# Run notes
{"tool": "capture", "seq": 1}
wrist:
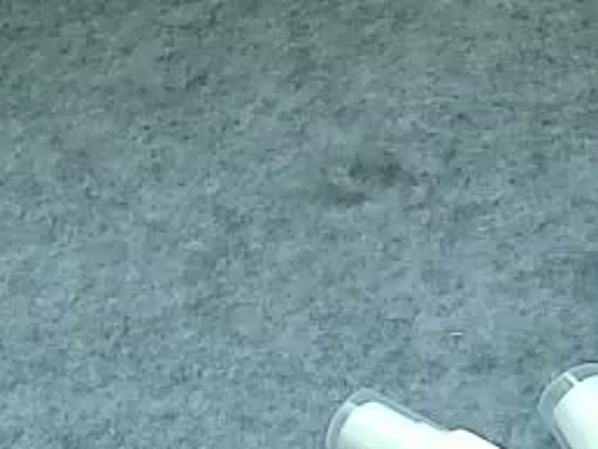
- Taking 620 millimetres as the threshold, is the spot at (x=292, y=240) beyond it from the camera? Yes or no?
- No.
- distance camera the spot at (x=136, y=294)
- About 285 millimetres.
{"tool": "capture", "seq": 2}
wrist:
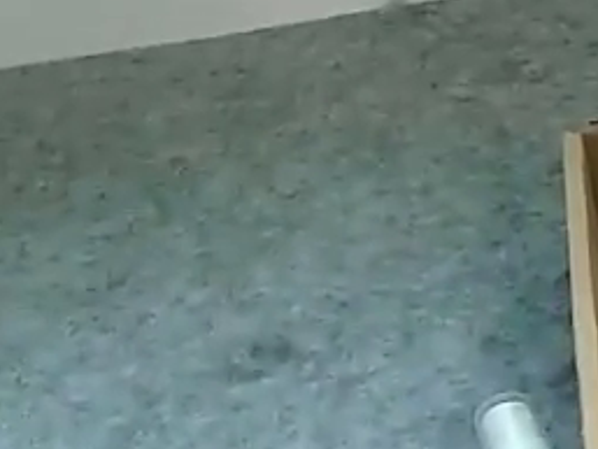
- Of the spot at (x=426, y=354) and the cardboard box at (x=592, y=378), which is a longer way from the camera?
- My answer is the spot at (x=426, y=354).
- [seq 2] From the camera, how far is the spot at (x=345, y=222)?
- About 374 millimetres.
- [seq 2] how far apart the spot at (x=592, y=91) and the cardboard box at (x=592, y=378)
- About 182 millimetres, straight-line.
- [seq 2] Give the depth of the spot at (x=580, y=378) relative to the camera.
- About 242 millimetres from the camera.
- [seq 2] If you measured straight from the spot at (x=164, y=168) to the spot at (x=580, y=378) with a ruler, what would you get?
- ~224 millimetres
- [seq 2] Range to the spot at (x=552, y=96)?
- 399 millimetres from the camera.
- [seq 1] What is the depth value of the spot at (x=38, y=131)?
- It's 338 millimetres away.
